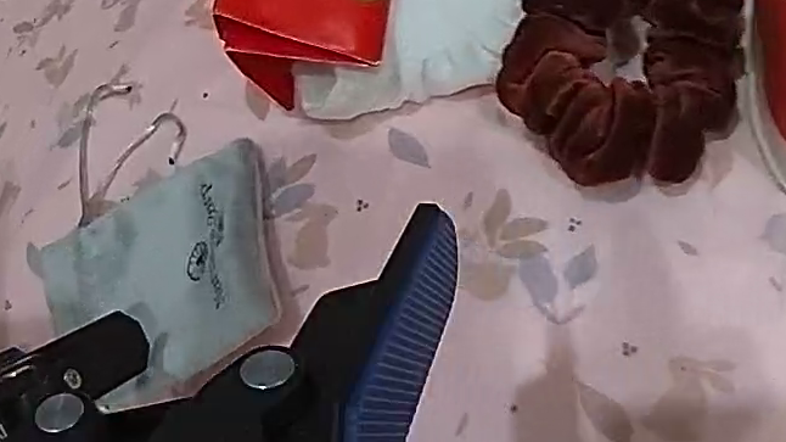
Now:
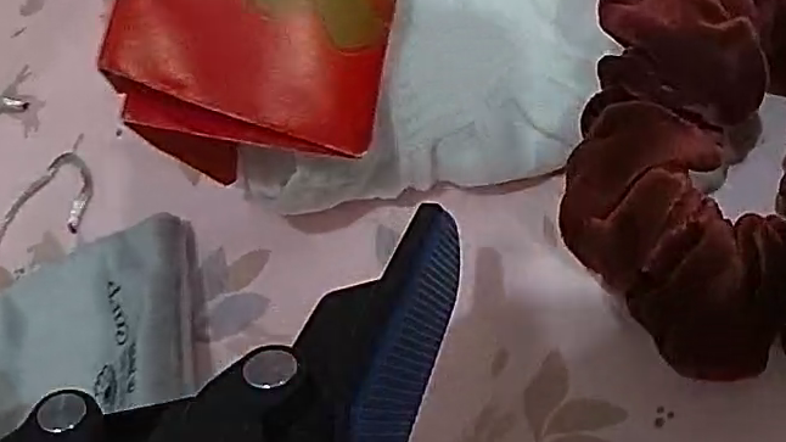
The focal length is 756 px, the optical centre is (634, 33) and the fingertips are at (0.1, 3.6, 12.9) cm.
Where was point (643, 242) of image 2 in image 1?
[546, 97]
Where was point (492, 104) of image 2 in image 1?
[460, 37]
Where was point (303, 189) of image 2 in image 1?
[340, 97]
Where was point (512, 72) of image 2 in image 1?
[472, 17]
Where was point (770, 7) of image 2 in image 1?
out of view
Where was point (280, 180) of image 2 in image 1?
[324, 96]
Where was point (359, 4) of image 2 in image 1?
out of view
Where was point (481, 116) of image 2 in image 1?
[453, 45]
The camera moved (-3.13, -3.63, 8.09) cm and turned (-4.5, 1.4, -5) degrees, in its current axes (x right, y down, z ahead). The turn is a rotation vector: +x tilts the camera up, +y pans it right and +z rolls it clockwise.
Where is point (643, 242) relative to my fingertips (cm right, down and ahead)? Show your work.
Same point in image 1: (546, 97)
Lens distortion: small
With the camera's turn undone = (546, 97) rotated by (4.5, -1.4, 5) degrees = (525, 29)
Disparity in y = 29 - 242 = -213 px
Pixels from centre = 29 - 33 = -4 px
Depth = (focal length · move down - pixels from centre · move ahead) / disparity = (756 · (-3.63) - (-4) · 8.09) / (-213) = (-2744.28 - (-32.36)) / (-213) = -2711.92 / (-213) = 12.7 cm
Right of the camera = (x - centre x) · depth / focal length = (643 - 634) · 12.7 / 756 = 0.2 cm
Down from the camera = (y - centre y) · depth / focal length = (242 - 33) · 12.7 / 756 = 3.5 cm
Offset = (right, down, depth) - fingertips = (0.2, 3.5, 12.7) - (0.1, 3.6, 12.9) = (0.1, -0.1, -0.2) cm
If I closed now, would that point be between the fingertips? yes
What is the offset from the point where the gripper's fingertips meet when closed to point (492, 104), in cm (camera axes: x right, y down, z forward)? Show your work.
Same point in image 1: (460, 37)
Lens distortion: small
With the camera's turn undone = (460, 37) rotated by (4.5, -1.4, 5) degrees = (443, -39)
Disparity in y = -39 - 104 = -143 px
Pixels from centre = -39 - 33 = -72 px
Depth = (focal length · move down - pixels from centre · move ahead) / disparity = (756 · (-3.63) - (-72) · 8.09) / (-143) = (-2744.28 - (-582.48)) / (-143) = -2161.8 / (-143) = 15.1 cm
Right of the camera = (x - centre x) · depth / focal length = (492 - 634) · 15.1 / 756 = -2.8 cm
Down from the camera = (y - centre y) · depth / focal length = (104 - 33) · 15.1 / 756 = 1.4 cm
Offset = (right, down, depth) - fingertips = (-2.8, 1.4, 15.1) - (0.1, 3.6, 12.9) = (-2.9, -2.2, 2.2) cm
If I closed now, would that point be between the fingertips? no
